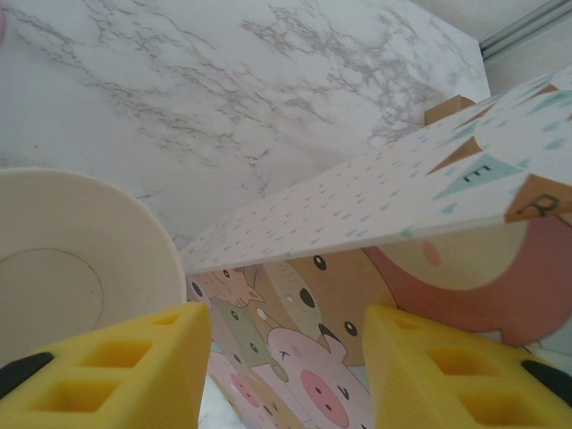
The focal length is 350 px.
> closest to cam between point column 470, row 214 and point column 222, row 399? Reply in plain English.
Point column 470, row 214 is in front.
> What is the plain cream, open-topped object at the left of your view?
A cup or tub
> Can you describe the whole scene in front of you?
A white surface with grey marbling fills most of the view, with an open cream container on the left. On the right is a card item printed with cartoon animals, small teal triangles and lettered flags. Two yellow gripper fingers reach in from the bottom of the photo.
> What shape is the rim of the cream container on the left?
Round
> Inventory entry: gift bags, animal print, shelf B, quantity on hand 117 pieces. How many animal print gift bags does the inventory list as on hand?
The inventory lists 117 pieces on hand.
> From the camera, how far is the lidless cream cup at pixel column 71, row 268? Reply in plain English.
Around 201 mm.
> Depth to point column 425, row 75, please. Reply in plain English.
About 555 mm.
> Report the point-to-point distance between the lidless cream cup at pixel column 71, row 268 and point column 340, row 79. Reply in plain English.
Looks like 361 mm.
